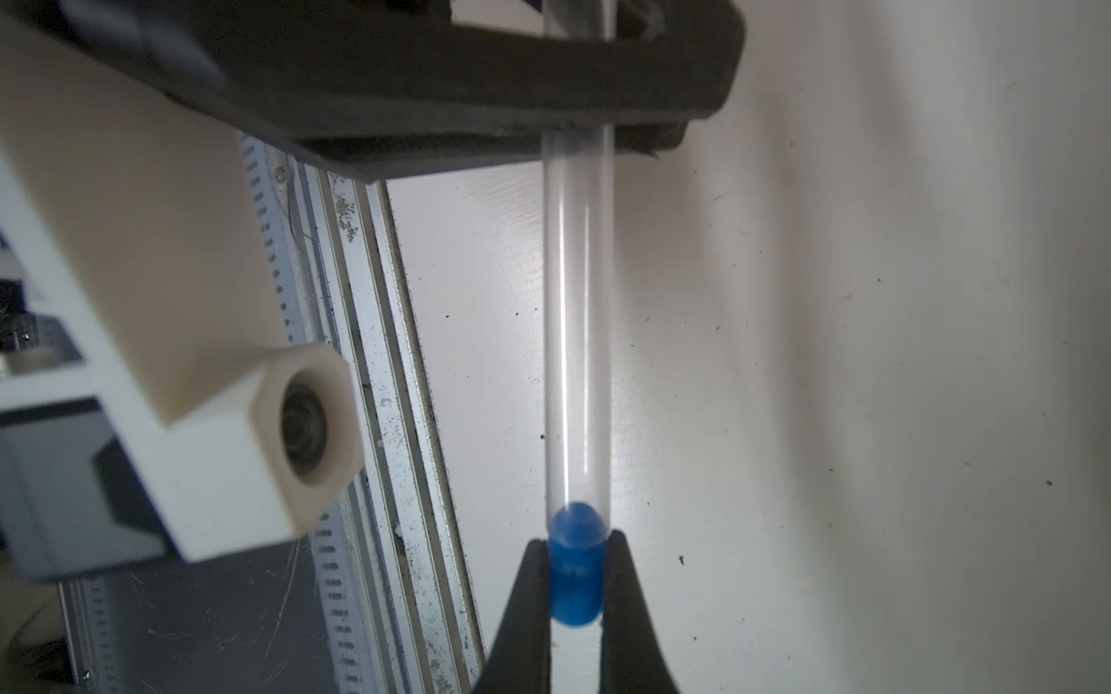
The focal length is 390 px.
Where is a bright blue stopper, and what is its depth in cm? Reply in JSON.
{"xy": [580, 572], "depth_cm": 8.4}
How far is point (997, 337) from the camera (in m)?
0.143
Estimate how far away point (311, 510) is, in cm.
6.9
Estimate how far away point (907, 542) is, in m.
0.157
